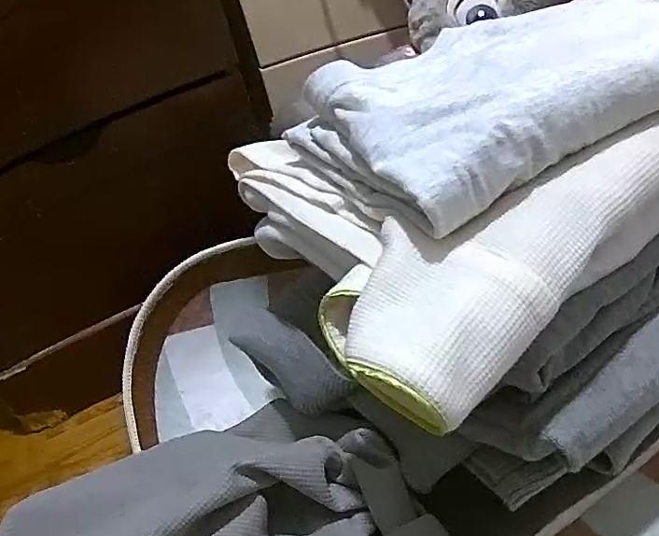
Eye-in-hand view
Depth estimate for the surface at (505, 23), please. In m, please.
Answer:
0.442m
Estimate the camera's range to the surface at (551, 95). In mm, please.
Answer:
351mm
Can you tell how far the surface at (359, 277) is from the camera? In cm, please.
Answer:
37.6cm
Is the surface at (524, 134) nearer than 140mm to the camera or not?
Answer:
no
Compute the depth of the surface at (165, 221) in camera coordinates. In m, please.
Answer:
0.838m
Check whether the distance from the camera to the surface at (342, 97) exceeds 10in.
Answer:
yes
